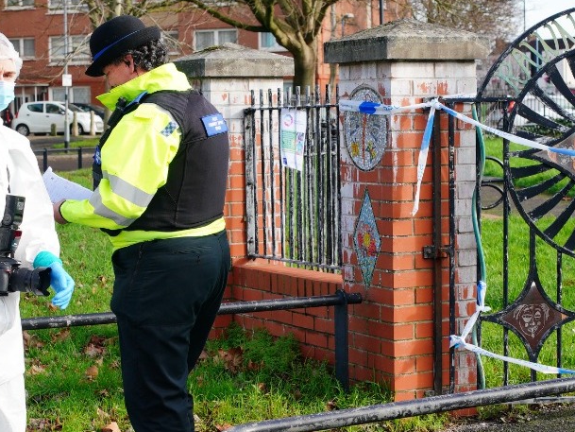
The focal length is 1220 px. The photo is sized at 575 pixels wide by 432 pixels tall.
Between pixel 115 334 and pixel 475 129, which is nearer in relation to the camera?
pixel 475 129

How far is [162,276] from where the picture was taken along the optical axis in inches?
184

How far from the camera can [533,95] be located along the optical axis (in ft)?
22.6

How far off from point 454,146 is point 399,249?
0.62 metres

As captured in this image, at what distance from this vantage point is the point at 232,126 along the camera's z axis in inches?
320

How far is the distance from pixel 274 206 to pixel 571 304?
8.77ft

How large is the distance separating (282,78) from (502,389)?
4.62m

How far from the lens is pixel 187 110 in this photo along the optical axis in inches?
186

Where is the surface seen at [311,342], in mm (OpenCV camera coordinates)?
(140, 749, 7226)

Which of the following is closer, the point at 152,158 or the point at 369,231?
the point at 152,158

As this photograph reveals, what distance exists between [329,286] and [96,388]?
4.81 ft

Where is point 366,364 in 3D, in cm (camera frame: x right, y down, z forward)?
(44, 81, 671)

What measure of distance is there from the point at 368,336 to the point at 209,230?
2.12m

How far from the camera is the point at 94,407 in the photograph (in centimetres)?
654

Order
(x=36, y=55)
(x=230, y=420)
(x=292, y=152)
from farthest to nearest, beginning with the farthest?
(x=36, y=55) > (x=292, y=152) > (x=230, y=420)

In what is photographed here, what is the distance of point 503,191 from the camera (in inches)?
265

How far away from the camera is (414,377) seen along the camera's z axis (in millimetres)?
6565

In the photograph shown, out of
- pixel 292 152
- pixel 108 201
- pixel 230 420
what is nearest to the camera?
pixel 108 201

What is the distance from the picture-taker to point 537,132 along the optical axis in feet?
22.9

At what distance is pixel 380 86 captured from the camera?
6532mm

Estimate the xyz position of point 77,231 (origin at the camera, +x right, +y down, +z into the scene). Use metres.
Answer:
(-2.40, 0.17, 13.93)

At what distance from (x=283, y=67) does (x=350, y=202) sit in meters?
1.64
